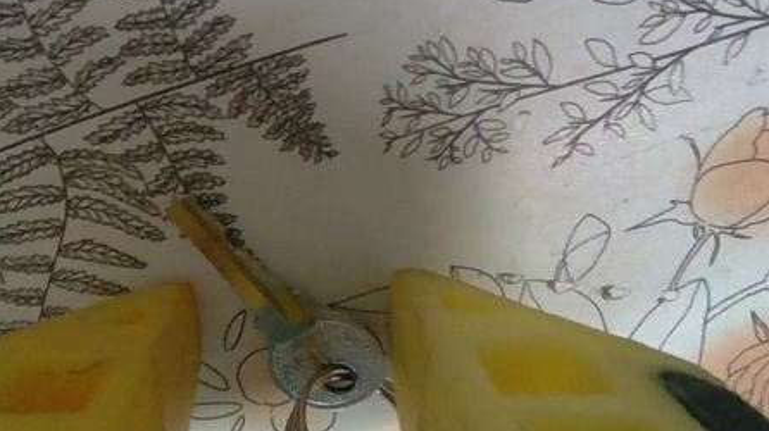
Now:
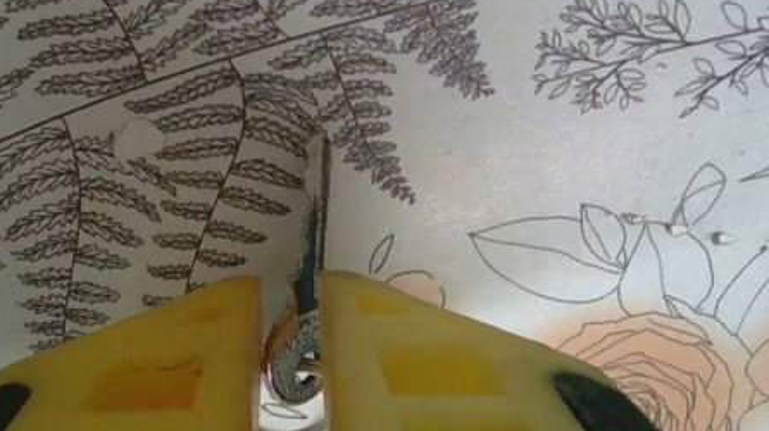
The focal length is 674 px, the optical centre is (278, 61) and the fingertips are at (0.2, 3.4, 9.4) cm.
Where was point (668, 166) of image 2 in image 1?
[543, 220]
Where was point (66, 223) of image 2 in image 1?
out of view
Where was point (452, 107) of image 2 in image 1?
[293, 173]
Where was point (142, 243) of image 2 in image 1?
out of view
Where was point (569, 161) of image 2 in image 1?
[432, 221]
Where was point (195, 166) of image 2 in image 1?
[21, 250]
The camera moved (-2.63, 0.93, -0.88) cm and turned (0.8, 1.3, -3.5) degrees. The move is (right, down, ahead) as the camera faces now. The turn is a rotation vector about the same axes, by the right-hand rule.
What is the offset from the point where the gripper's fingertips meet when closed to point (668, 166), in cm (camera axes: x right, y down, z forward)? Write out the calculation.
In image 1: (543, 220)
Lens distortion: small
Without the rotation = (543, 220) rotated by (-0.8, -1.3, 3.5) degrees = (516, 244)
Parallax in x = 516 - 668 = -152 px
Pixels from centre = 516 - 278 = 238 px
Depth = (focal length × move right - pixels from centre × move ahead) / parallax = (674 × (-2.63) - 238 × (-0.88)) / (-152) = (-1772.62 - (-209.44)) / (-152) = -1563.18 / (-152) = 10.3 cm
Right of the camera = (x - centre x) × depth / focal length = (668 - 278) × 10.3 / 674 = 6.0 cm
Down from the camera = (y - centre y) × depth / focal length = (166 - 61) × 10.3 / 674 = 1.6 cm
Offset = (right, down, depth) - fingertips = (6.0, 1.6, 10.3) - (0.2, 3.4, 9.4) = (5.8, -1.8, 0.9) cm
Would closing now pinch that exact spot? no
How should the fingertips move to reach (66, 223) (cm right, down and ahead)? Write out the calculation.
In image 1: out of view, so can't triangulate
Estimated depth ≈ 9.8 cm
Right of the camera = (x - centre x) × depth / focal length = (66 - 278) × 9.8 / 674 = -3.1 cm
Down from the camera = (y - centre y) × depth / focal length = (223 - 61) × 9.8 / 674 = 2.4 cm
Offset = (right, down, depth) - fingertips = (-3.1, 2.4, 9.8) - (0.2, 3.4, 9.4) = (-3.3, -1.0, 0.4) cm
Would closing now pinch that exact spot? maybe
